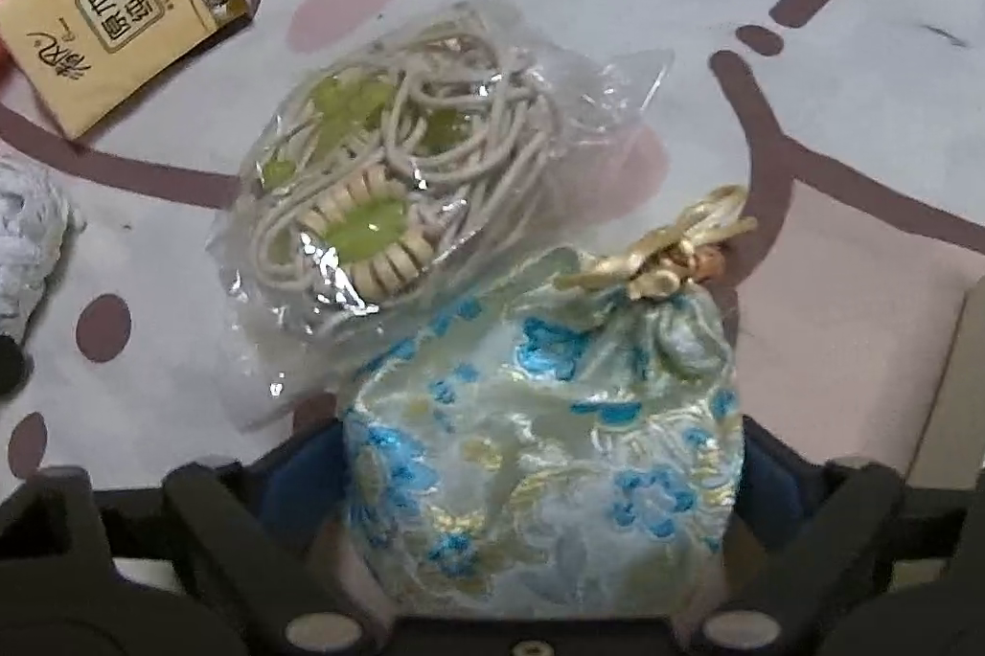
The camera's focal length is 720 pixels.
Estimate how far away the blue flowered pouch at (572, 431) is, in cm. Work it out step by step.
Physical span ≈ 6.8 cm
Opposite edges: (345, 437), (740, 428)
Apparent span = √((740 − 345)² + (437 − 428)²) = 395 px
Depth = focal length × physical span / apparent span = 720 × 6.8 / 395 = 12.4 cm
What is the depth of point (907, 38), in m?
0.202
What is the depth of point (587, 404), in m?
0.117
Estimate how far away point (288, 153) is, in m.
0.159
